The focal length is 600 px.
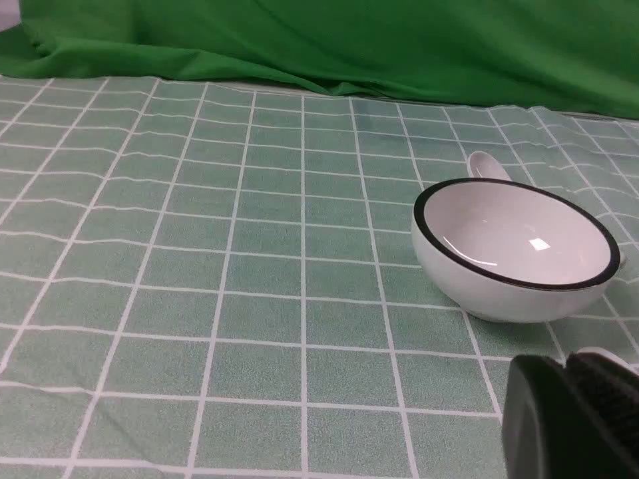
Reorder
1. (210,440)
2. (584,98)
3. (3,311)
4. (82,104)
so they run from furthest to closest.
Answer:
(584,98) → (82,104) → (3,311) → (210,440)

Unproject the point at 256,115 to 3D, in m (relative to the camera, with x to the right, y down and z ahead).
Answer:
(-0.059, -0.116, 0.564)

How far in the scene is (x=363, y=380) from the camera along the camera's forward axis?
306 millimetres

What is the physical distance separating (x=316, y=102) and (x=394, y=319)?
0.319 metres

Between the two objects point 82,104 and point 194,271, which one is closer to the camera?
point 194,271

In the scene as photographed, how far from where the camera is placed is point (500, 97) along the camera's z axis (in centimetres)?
63.4

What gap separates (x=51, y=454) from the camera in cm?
25.2

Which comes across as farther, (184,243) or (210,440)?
(184,243)

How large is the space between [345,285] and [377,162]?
0.569ft

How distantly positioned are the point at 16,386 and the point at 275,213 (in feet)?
0.663

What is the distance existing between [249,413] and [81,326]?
0.341ft

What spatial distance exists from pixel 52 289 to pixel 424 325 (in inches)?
8.26

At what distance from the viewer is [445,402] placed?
0.299 meters

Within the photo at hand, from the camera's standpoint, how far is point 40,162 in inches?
17.62

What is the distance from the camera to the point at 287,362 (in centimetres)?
31.0

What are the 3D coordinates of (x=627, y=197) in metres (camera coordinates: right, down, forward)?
(0.254, -0.034, 0.497)

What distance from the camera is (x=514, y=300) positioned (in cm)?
30.2

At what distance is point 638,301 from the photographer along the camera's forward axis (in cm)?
38.5

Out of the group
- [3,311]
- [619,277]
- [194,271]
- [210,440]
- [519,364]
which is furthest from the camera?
[619,277]

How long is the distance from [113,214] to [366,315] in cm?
18.4

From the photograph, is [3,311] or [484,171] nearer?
[3,311]

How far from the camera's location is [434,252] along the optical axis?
316mm

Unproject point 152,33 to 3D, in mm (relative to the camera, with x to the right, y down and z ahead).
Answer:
(-168, -208, 612)
